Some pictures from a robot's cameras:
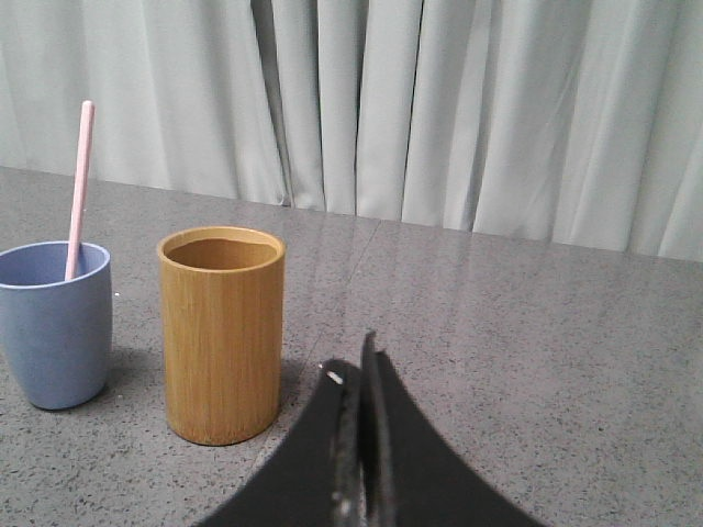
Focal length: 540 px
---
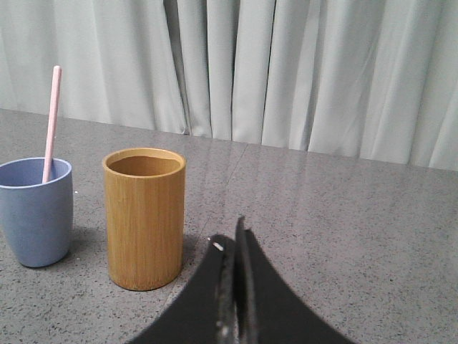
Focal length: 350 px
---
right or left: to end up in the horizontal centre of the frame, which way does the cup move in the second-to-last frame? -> Right
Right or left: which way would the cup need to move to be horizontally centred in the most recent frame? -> Right
